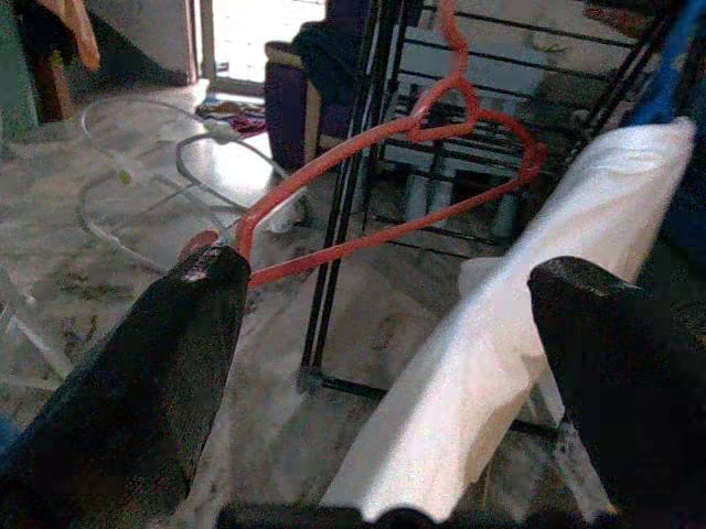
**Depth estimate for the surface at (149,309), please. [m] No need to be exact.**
0.07 m.

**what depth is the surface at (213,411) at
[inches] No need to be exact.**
3 in.

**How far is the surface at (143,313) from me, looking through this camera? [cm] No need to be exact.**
7 cm.

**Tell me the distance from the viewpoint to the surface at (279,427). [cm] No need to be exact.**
86 cm.

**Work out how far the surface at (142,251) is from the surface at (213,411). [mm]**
1251 mm.

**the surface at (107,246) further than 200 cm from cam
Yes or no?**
No.

